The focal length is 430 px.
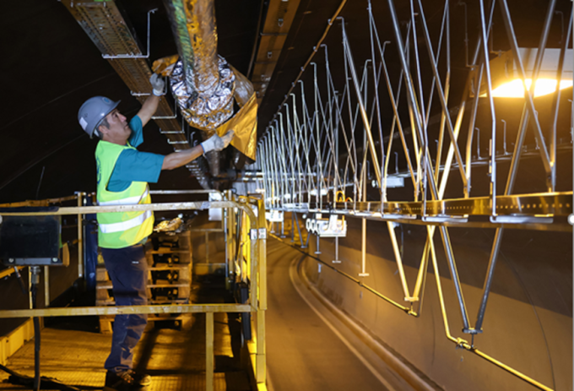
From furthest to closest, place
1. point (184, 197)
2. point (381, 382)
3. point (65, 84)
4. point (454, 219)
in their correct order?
point (184, 197)
point (381, 382)
point (65, 84)
point (454, 219)

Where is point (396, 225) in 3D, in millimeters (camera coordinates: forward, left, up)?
(8406, -2133, -577)

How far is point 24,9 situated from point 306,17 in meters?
2.85

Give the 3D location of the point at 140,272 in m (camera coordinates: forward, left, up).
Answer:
(3.34, 1.14, -0.60)

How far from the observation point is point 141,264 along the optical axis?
3336 millimetres

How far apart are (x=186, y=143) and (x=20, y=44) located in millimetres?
4792

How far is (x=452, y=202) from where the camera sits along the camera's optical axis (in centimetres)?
297

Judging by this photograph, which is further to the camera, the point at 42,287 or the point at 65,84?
the point at 42,287

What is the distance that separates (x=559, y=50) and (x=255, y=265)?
267 cm

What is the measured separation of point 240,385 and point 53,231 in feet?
5.97

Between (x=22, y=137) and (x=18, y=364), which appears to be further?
(x=22, y=137)

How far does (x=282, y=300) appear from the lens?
514 inches

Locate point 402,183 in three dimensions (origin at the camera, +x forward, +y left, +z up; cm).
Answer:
(776, -208, 21)

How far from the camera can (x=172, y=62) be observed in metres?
4.08

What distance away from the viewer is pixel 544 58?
10.3 ft

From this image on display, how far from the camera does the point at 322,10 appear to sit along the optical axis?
4.82m

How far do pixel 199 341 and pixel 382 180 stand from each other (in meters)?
2.67

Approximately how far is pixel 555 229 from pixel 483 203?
568 mm

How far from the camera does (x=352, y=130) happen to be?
530 centimetres

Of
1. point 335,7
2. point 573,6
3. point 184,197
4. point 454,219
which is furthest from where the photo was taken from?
point 184,197

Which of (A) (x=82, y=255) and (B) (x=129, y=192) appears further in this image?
(A) (x=82, y=255)

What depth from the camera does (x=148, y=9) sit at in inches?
181

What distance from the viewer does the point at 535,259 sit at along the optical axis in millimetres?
5000
